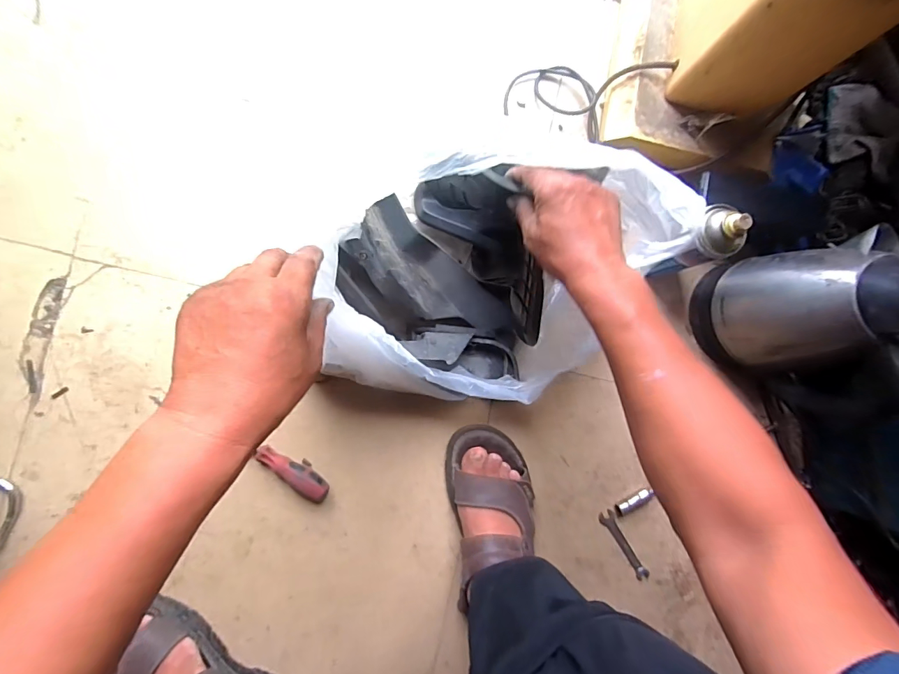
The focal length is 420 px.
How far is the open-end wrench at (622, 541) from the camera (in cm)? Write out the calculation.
Edge pixels: (603, 512), (643, 580)
Actual span across the line of sight: about 11.5 cm
Span in the image = sqrt((643 - 603)^2 + (580 - 512)^2) = 79 px
Distance = focal length * actual span / span in the image = 420 * 11.5 / 79 = 61.1 cm
